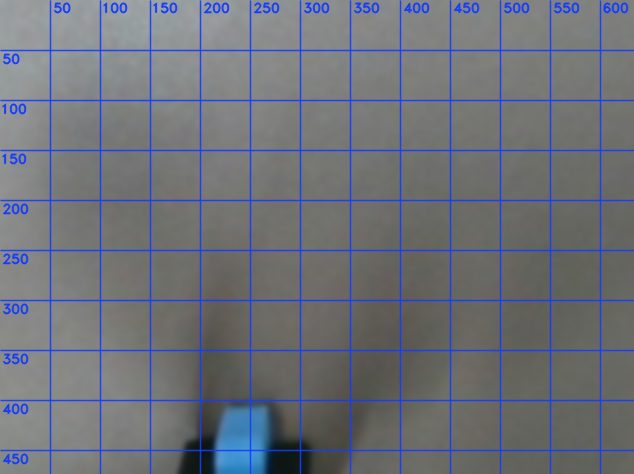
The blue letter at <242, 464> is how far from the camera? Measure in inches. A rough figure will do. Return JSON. {"estimate_in": 6}
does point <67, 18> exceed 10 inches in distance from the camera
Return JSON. {"estimate": false}
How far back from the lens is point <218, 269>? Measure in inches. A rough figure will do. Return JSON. {"estimate_in": 6}
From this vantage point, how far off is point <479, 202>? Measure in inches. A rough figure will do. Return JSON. {"estimate_in": 6}
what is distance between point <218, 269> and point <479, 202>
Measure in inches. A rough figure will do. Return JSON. {"estimate_in": 2}
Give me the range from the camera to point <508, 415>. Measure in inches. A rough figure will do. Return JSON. {"estimate_in": 7}
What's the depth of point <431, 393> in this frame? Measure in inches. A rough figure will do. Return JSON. {"estimate_in": 6}
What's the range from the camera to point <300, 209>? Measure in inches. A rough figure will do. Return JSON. {"estimate_in": 6}
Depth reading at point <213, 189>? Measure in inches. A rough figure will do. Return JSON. {"estimate_in": 6}
